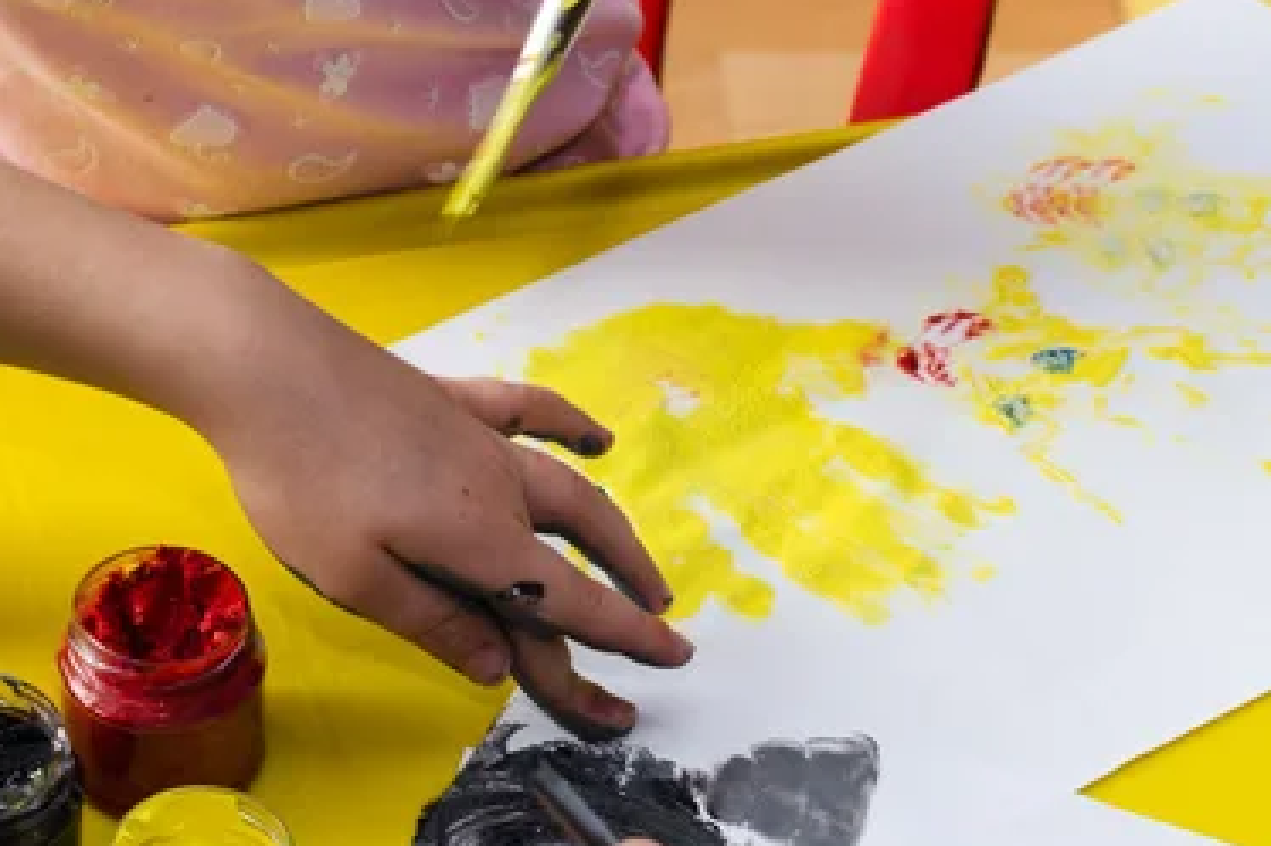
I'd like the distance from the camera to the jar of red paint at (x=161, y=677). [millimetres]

807 millimetres or so.

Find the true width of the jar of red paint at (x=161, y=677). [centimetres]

4.3 centimetres

